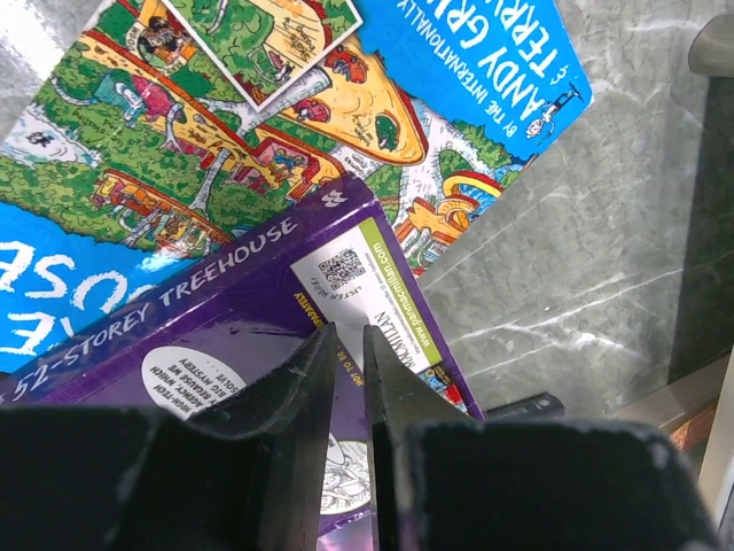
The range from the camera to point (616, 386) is 13 inches.
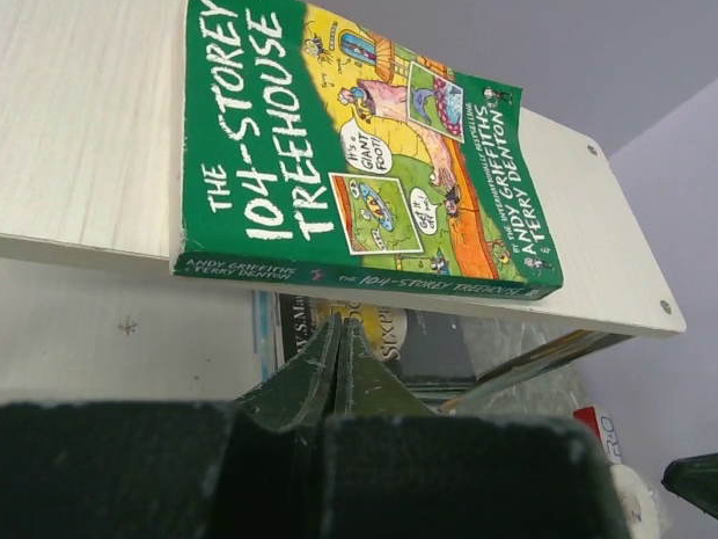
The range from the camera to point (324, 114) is 8 inches.
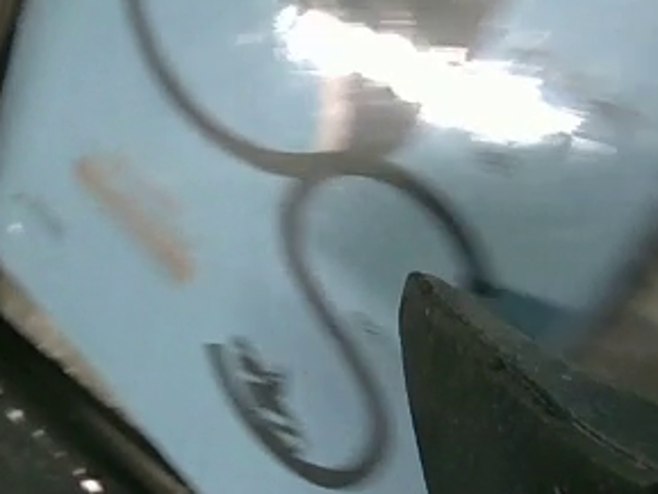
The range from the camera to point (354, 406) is 7 inches.
